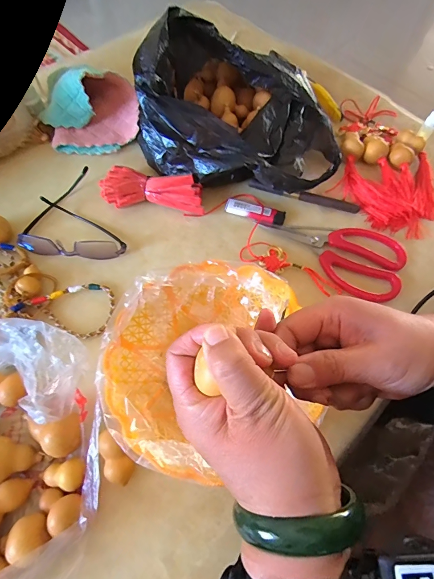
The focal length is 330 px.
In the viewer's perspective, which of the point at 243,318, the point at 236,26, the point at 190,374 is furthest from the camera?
the point at 236,26

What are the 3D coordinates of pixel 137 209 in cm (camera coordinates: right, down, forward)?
(-10.9, -10.9, 45.8)

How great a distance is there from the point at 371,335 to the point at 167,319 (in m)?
0.214

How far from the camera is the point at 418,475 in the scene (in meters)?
0.509

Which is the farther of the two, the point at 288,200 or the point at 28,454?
the point at 288,200

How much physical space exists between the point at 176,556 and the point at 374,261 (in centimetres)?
37.7

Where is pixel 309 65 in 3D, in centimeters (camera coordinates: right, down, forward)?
(17.3, -41.8, 62.5)

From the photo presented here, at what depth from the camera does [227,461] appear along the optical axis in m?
0.179

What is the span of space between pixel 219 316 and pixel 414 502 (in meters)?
0.405

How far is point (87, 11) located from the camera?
174.7 centimetres

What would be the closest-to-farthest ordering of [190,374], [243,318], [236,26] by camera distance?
1. [190,374]
2. [243,318]
3. [236,26]

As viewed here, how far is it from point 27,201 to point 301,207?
0.377 metres

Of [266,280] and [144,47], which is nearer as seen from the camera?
[266,280]

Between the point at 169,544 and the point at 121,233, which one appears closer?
the point at 169,544

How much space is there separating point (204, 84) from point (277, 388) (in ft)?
1.675

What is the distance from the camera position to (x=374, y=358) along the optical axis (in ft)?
0.682

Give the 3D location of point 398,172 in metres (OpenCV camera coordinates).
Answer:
(0.261, -0.168, 0.482)

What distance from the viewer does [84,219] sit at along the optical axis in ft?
1.466

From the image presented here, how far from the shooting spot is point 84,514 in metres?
0.272

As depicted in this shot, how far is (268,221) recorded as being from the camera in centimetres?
44.9

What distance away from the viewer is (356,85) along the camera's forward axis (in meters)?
0.598

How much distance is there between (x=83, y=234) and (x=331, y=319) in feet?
1.107

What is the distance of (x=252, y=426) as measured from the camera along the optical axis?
0.174 meters
